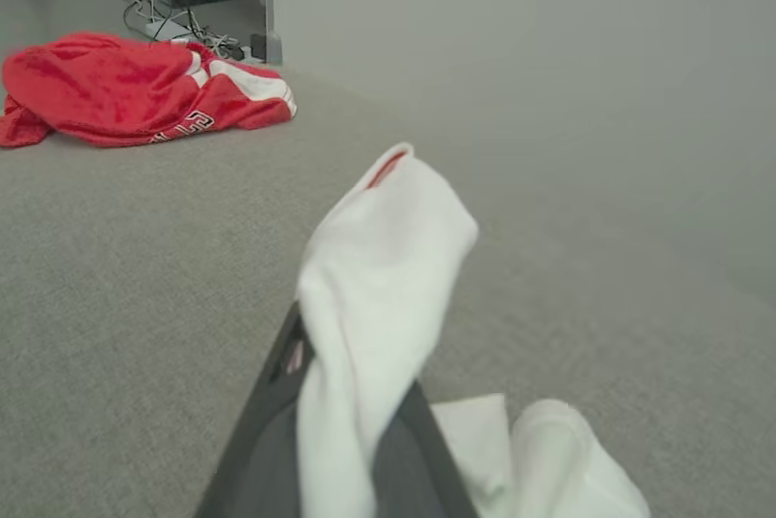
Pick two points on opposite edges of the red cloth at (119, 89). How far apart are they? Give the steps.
Real span ≈ 21.1 cm
Edge pixels: (6, 89), (289, 89)
Span in the image = 289 − 6 = 283 px
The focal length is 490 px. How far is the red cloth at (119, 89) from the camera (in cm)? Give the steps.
Depth = focal length × real span ÷ span in the image = 490 × 21.1 ÷ 283 = 36.5 cm
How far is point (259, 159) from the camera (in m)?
0.34
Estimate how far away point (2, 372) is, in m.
0.21
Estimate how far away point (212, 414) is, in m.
0.19
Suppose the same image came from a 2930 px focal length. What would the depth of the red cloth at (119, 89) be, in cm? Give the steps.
Depth = focal length × real span ÷ span in the image = 2930 × 21.1 ÷ 283 = 218.5 cm
